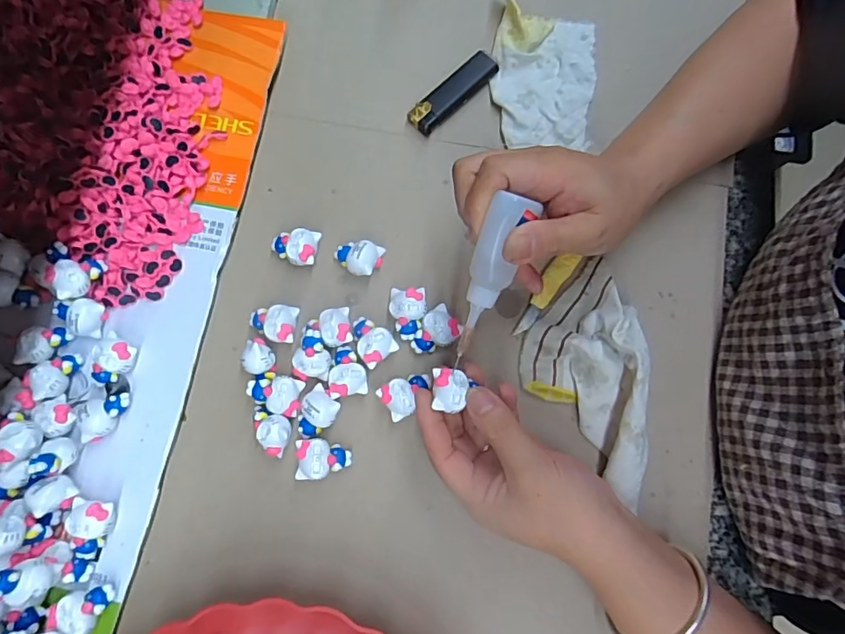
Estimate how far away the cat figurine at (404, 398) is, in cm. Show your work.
Edge pixels: (381, 402), (428, 376)
Actual size ≈ 3.6 cm
Size in pixels = √((428 − 381)² + (402 − 376)²) = 54 px
Focal length ≈ 510 px
Distance from the camera = focal length × actual size ÷ size in pixels = 510 × 3.6 ÷ 54 = 34.0 cm
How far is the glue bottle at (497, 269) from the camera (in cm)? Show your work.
Edge pixels: (527, 197), (454, 366)
Actual size ≈ 10.2 cm
Size in pixels = √((527 − 454)² + (366 − 197)²) = 184 px
Distance from the camera = focal length × actual size ÷ size in pixels = 510 × 10.2 ÷ 184 = 28.3 cm
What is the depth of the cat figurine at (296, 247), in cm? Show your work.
Edge pixels: (271, 246), (318, 246)
Actual size ≈ 3.4 cm
Size in pixels = 318 − 271 = 47 px
Distance from the camera = focal length × actual size ÷ size in pixels = 510 × 3.4 ÷ 47 = 36.9 cm
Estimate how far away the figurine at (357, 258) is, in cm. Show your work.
Edge pixels: (334, 254), (384, 254)
Actual size ≈ 3.6 cm
Size in pixels = 384 − 334 = 50 px
Distance from the camera = focal length × actual size ÷ size in pixels = 510 × 3.6 ÷ 50 = 36.7 cm
